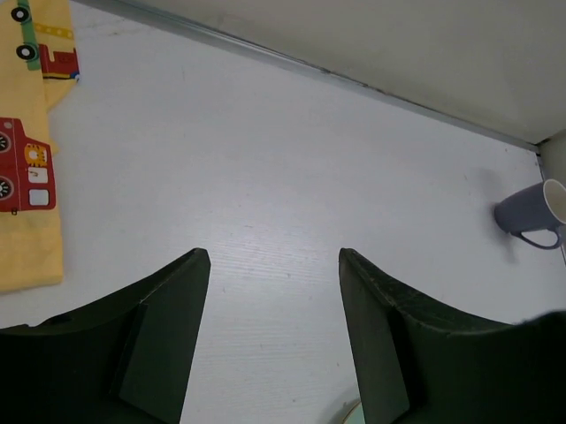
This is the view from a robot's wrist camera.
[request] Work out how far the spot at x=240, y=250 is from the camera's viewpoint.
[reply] The depth is 43.1 centimeters.
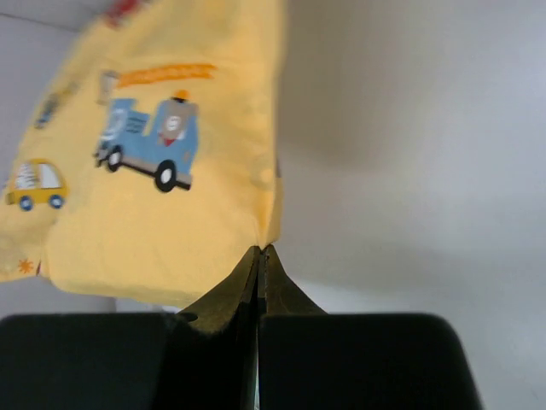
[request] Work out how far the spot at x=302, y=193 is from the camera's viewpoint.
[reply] The depth is 35.6 centimeters.
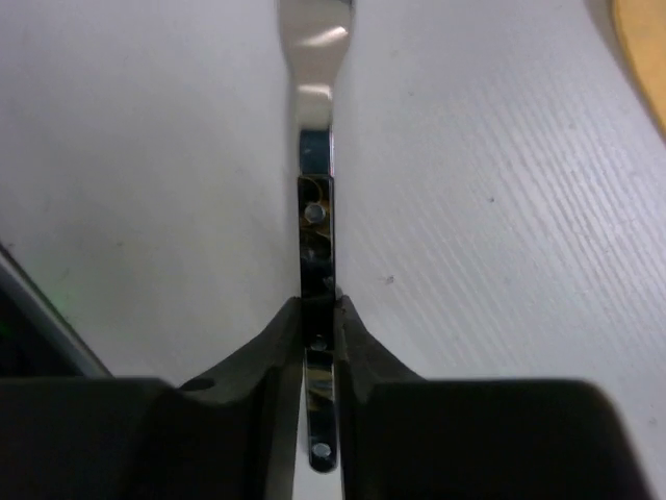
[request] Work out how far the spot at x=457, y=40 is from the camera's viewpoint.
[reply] The depth is 12.8 centimeters.
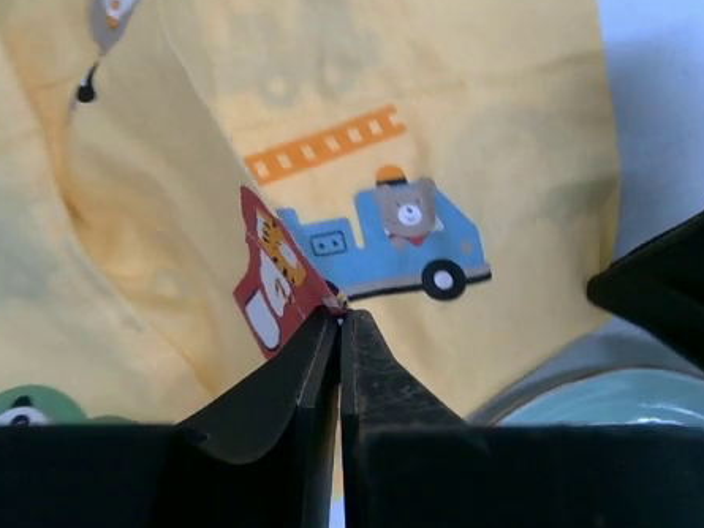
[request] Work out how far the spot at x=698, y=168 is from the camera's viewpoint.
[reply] The depth is 27.9 centimeters.
